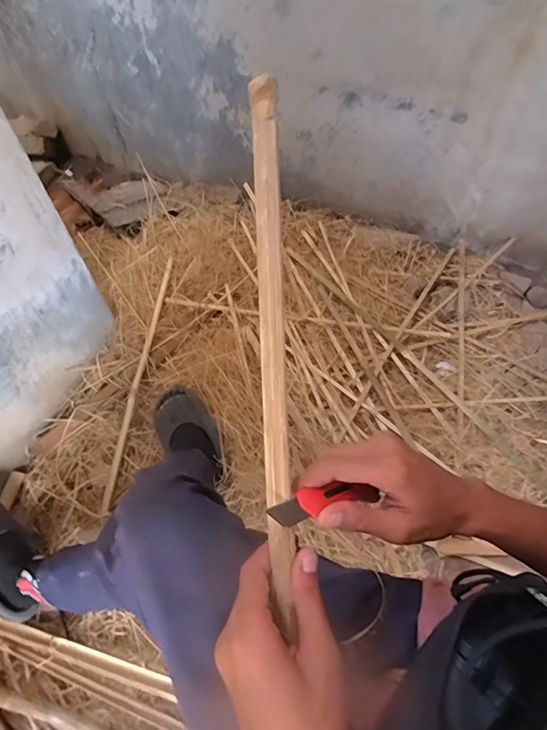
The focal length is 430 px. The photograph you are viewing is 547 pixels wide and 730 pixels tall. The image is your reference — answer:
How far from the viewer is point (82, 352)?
1071 mm

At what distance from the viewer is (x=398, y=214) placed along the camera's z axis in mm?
1305

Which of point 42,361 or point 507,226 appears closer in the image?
point 42,361

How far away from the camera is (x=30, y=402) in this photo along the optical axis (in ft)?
3.153

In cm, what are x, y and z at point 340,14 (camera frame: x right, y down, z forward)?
(15.4, -80.0, 98.9)

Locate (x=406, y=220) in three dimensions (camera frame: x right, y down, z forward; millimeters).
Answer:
(403, -438, 1313)

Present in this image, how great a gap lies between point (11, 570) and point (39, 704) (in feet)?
0.784

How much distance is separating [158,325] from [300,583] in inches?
37.38

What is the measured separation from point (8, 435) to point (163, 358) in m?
0.387

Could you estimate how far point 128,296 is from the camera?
119.4 cm

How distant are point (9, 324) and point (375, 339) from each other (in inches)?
32.51

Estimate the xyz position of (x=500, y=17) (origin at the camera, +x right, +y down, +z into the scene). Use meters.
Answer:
(0.461, -0.705, 0.878)

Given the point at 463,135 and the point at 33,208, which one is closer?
the point at 33,208

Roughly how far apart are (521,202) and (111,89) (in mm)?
1297

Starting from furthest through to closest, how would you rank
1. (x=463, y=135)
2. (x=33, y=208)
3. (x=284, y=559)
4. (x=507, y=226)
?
(x=507, y=226) > (x=463, y=135) > (x=33, y=208) > (x=284, y=559)

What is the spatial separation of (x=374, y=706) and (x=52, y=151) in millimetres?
1870

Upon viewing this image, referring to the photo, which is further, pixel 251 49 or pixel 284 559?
pixel 251 49

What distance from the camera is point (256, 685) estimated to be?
10.29 inches

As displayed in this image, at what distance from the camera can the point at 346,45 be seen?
1030 millimetres

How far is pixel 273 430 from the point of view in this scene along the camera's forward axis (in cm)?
32.0

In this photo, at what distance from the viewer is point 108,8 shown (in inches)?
47.45

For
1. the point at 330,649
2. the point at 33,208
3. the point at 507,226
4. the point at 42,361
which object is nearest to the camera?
the point at 330,649

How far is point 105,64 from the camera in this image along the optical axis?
1.344 metres
